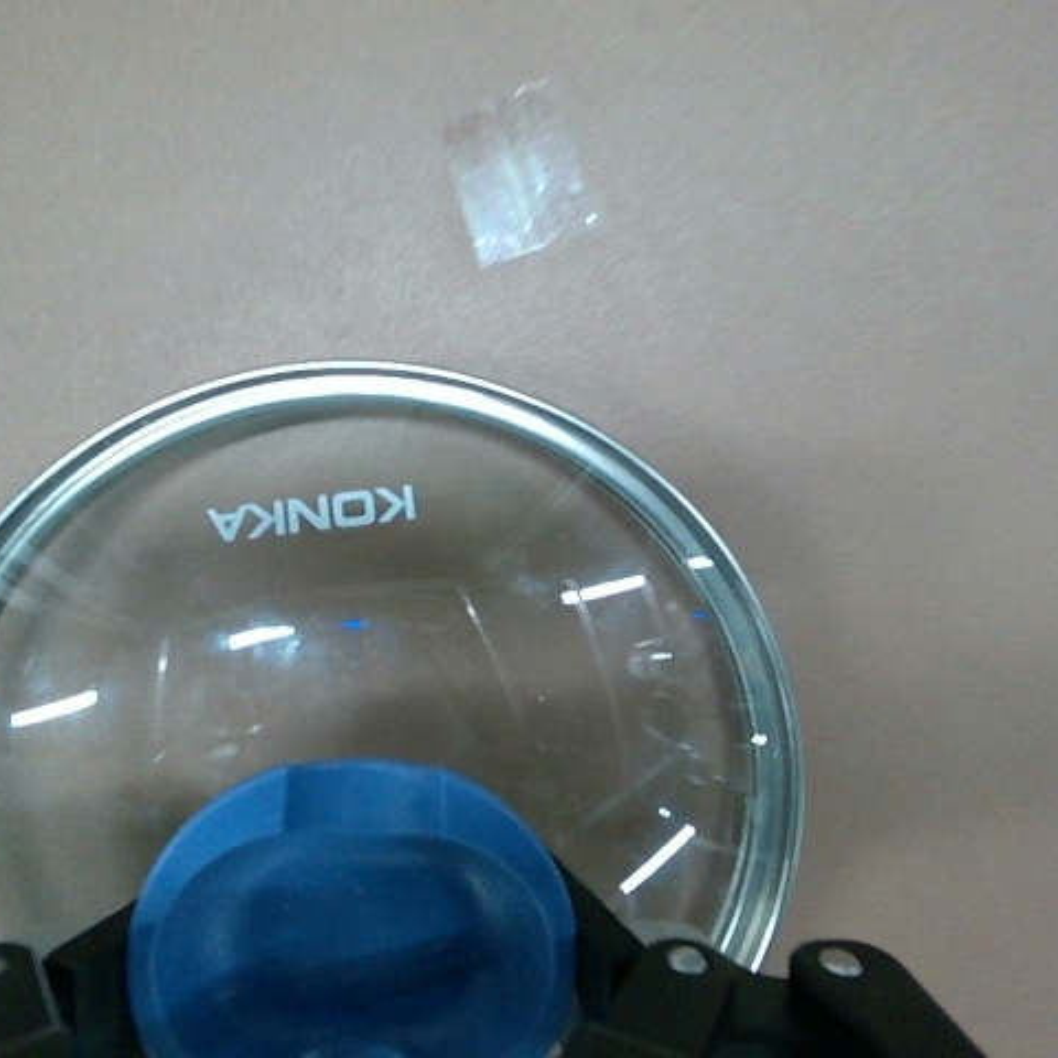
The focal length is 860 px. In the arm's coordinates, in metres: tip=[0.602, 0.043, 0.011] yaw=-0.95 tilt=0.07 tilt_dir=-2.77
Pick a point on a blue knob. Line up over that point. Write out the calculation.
Blue knob: pixel (360, 900)
Spot straight below the gripper: (389, 819)
Error right in the image ≈ 0.000 m
Error up in the image ≈ 0.019 m (as if seen from straight overhead; perspective puts the point's pixel below the landing spot)
Image right, in the arm's axes = (cos(yaw), sin(yaw)) = (cos(-0.95), sin(-0.95)) = (0.582, -0.813)
Image up, in the arm's axes = (-sin(yaw), cos(yaw)) = (0.813, 0.582)
Move = error right × image right + error up × image up = 0.000 × (0.582, -0.813) + 0.019 × (0.813, 0.582) = (0.015, 0.011) m
Target = tip + move = (0.602, 0.043) + (0.015, 0.011) = (0.617, 0.054) m
Distance to move = √(0.015² + 0.011²) = 0.019 m
Lined up to begin with (within 0.02 m)? 0.019 < 0.02, so yes
